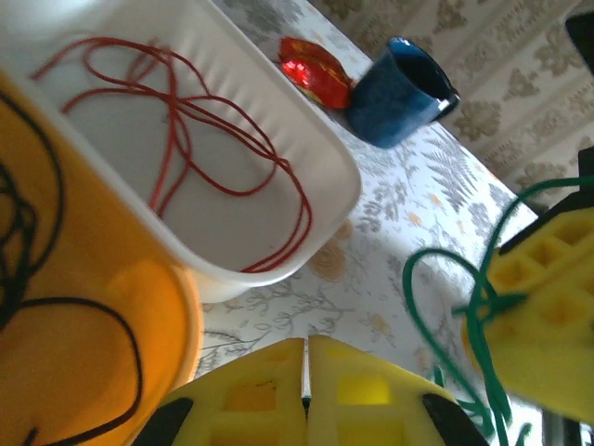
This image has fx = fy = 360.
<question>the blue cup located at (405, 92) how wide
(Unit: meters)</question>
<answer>Around 0.079 meters, I'd say.</answer>
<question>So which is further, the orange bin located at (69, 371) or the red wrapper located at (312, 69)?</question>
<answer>The red wrapper is further away.</answer>
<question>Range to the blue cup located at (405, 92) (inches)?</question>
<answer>The blue cup located at (405, 92) sits about 13.6 inches away.</answer>
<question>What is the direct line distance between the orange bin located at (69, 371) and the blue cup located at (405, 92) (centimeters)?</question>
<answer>Roughly 33.7 centimeters.</answer>
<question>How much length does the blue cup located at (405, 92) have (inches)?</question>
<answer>It's 4.6 inches long.</answer>
